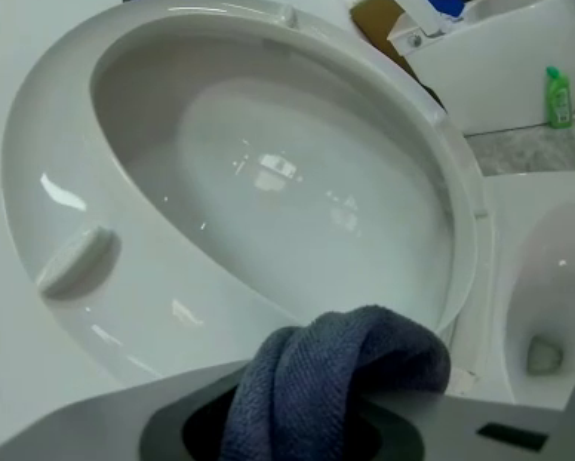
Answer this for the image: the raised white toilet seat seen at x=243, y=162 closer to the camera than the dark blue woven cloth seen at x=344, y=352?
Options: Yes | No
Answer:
No
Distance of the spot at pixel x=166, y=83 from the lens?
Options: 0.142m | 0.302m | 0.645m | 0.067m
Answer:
0.142m
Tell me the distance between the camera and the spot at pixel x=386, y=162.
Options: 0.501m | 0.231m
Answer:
0.231m
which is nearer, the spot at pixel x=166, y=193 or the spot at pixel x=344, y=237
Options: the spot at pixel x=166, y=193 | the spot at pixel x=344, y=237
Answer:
the spot at pixel x=166, y=193
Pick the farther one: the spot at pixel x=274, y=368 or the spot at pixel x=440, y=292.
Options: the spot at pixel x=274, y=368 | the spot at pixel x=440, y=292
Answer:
the spot at pixel x=440, y=292
